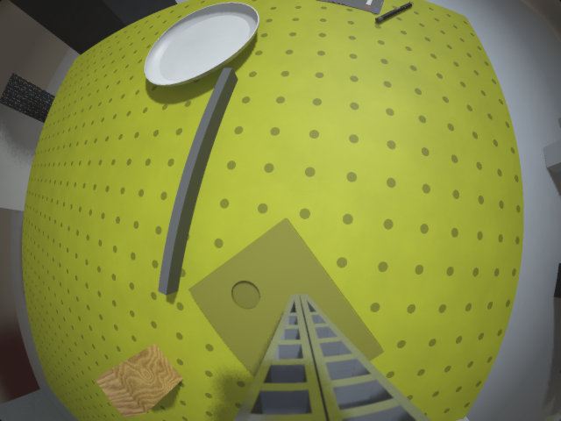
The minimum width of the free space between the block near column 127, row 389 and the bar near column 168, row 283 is 72 millimetres.
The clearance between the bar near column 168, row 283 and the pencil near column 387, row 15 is 182 millimetres.
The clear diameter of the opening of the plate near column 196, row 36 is 149 millimetres.
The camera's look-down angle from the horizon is 79°.
